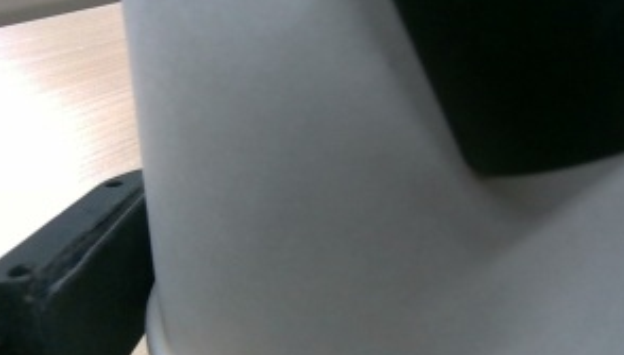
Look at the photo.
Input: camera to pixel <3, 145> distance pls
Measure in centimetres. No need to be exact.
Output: 28 cm
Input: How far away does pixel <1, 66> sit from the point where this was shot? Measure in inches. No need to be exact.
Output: 15 in
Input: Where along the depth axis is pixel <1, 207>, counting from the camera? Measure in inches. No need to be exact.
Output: 9 in
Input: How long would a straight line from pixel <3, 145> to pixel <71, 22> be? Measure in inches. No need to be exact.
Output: 9 in
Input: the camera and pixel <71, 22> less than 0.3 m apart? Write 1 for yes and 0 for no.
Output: 0
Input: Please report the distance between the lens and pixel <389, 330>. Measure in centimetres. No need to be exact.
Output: 5 cm
